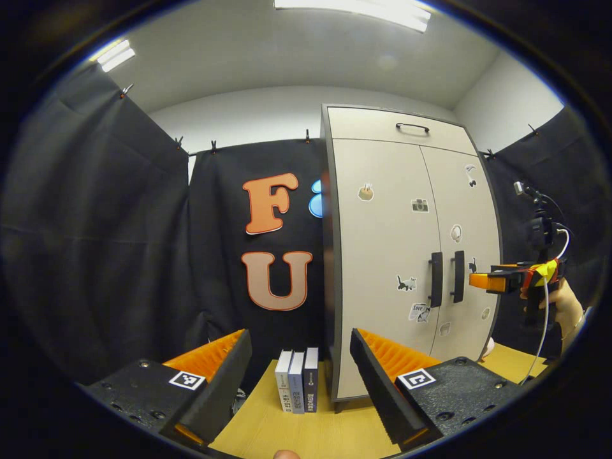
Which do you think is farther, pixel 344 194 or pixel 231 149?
pixel 231 149

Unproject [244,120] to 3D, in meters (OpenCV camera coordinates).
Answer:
(-0.513, -1.044, 1.438)

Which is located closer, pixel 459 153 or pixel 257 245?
pixel 459 153

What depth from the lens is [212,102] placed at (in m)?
1.517

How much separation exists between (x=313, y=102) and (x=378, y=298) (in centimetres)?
188.4

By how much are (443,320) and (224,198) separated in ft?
3.533

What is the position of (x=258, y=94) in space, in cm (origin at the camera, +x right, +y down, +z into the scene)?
(-45.7, -151.2, 154.2)

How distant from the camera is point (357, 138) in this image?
1.594 ft

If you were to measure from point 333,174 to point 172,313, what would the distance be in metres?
0.855

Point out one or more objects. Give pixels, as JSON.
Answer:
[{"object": "desk", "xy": [303, 433]}]

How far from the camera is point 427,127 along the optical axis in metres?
0.489

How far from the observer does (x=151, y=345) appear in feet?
1.535

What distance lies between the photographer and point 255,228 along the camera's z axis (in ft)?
3.113

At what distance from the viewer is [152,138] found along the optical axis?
0.640 meters

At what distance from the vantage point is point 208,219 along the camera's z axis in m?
0.950

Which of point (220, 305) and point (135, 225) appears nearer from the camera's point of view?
point (135, 225)

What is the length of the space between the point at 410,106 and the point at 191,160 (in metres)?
2.152

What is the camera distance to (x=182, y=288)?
0.764 metres
